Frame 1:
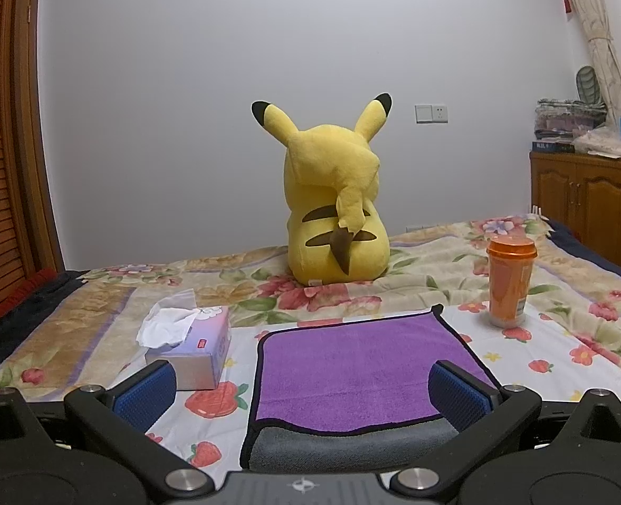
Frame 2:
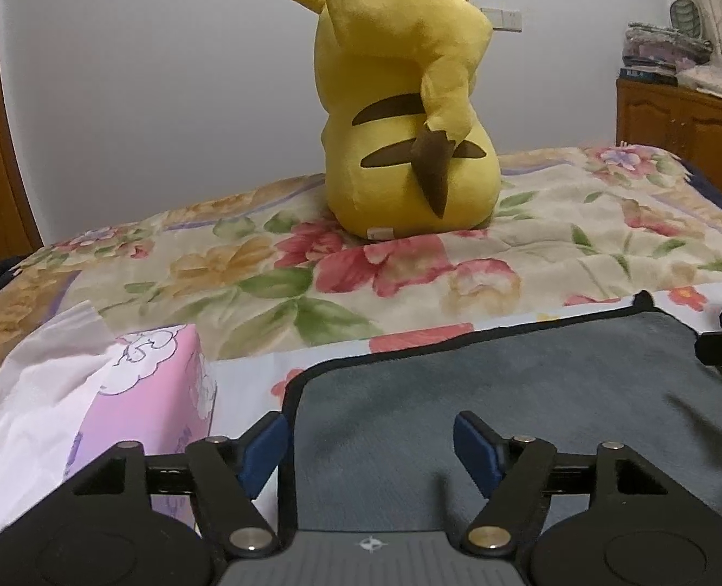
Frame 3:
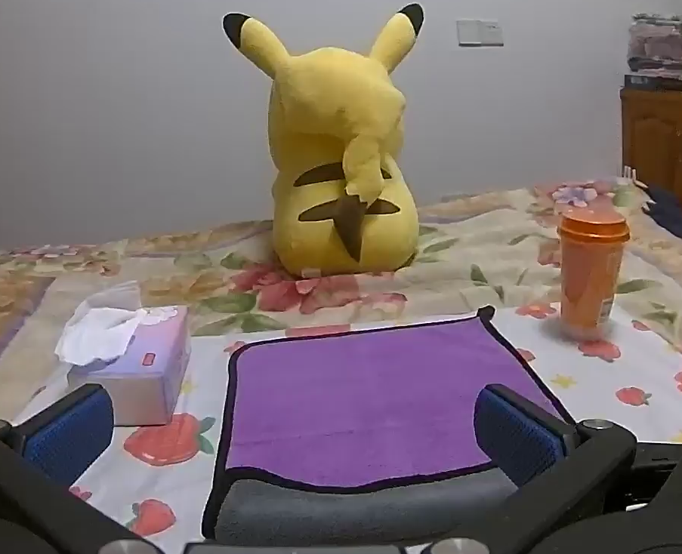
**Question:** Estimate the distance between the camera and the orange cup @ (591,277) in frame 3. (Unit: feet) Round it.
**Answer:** Approximately 2 ft.

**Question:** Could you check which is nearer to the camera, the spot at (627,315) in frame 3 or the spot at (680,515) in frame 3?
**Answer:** Going with the spot at (680,515) in frame 3.

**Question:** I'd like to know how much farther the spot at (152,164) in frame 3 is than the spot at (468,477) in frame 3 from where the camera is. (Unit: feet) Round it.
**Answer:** That's about 5 ft.

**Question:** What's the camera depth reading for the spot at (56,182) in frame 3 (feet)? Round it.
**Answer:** It's roughly 6 ft from the lens.

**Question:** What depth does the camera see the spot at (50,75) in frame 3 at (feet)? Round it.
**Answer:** It's about 5 ft away.

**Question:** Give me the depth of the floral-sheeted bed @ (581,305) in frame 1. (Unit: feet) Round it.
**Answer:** It's 2 ft away.

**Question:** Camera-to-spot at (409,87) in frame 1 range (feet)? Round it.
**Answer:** Around 6 ft.

